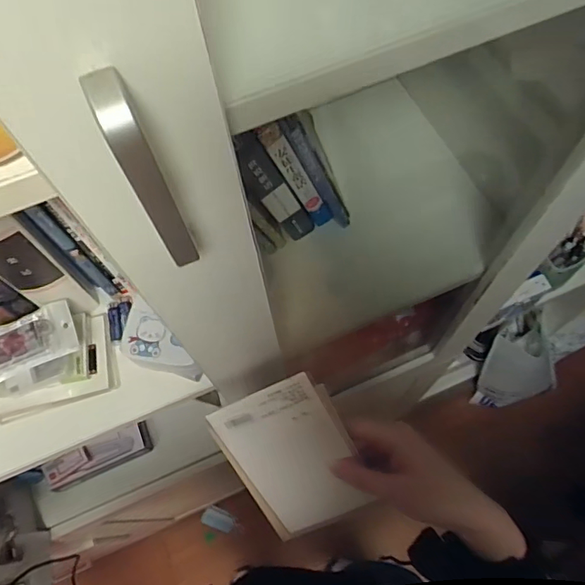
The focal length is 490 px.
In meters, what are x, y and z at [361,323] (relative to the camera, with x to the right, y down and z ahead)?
(0.128, 0.058, 0.918)

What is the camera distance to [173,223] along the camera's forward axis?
20.0 cm

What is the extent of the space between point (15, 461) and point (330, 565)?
1.095 metres

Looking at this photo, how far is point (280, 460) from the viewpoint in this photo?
0.410m

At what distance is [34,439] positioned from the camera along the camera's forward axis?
1.835 feet

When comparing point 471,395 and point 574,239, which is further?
point 471,395

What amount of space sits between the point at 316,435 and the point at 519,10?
31.1cm

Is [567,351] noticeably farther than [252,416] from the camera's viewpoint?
Yes

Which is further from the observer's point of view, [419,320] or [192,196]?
[419,320]

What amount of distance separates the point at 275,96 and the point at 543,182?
0.311 metres

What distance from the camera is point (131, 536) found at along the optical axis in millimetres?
1238

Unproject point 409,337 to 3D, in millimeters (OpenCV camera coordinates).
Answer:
(207, 79, 872)

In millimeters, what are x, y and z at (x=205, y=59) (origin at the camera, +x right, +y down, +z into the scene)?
(-29, -77, 164)

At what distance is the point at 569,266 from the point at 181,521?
46.68 inches

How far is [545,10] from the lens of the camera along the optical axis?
22.4 cm

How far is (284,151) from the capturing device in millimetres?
464

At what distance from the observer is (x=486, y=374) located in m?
1.556

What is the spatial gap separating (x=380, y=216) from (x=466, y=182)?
0.745 feet

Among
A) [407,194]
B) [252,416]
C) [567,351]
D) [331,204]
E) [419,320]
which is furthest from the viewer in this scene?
[567,351]

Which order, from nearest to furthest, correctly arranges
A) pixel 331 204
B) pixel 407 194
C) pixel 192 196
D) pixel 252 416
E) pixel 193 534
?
pixel 192 196, pixel 252 416, pixel 331 204, pixel 407 194, pixel 193 534

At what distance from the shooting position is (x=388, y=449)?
38.8 cm

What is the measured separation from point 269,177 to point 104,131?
339 millimetres

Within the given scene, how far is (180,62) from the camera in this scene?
16.2cm
